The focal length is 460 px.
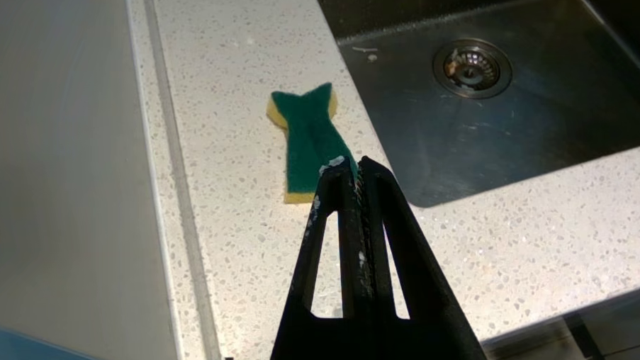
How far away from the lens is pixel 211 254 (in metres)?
0.324

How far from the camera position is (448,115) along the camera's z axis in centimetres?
64.3

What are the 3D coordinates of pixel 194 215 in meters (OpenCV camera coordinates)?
(-0.093, 0.027, 0.338)

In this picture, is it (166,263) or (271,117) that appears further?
(271,117)

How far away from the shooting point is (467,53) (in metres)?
0.701

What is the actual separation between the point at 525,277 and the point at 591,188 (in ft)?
0.309

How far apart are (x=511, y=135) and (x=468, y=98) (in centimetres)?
7.9

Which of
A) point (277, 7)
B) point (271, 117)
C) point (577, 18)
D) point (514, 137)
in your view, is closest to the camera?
point (271, 117)

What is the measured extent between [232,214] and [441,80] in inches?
17.60

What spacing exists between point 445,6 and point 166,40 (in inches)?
18.41

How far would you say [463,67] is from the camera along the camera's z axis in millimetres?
686

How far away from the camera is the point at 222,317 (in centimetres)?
30.0

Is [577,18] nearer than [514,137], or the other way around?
[514,137]

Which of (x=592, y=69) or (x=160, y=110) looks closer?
(x=160, y=110)

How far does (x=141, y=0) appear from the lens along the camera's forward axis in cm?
40.9

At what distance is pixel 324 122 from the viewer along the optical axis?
36.3cm

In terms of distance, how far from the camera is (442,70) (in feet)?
2.248

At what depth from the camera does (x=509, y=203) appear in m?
0.343

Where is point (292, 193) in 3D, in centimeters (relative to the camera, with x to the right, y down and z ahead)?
(-2.1, 1.0, 33.9)

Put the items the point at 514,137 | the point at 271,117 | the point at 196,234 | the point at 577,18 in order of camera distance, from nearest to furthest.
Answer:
the point at 196,234 < the point at 271,117 < the point at 514,137 < the point at 577,18

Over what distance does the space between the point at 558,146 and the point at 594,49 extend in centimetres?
19.7

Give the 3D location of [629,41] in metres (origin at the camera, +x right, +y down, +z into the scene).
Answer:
(0.454, -0.203, 0.685)

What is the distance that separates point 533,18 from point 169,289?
27.85 inches
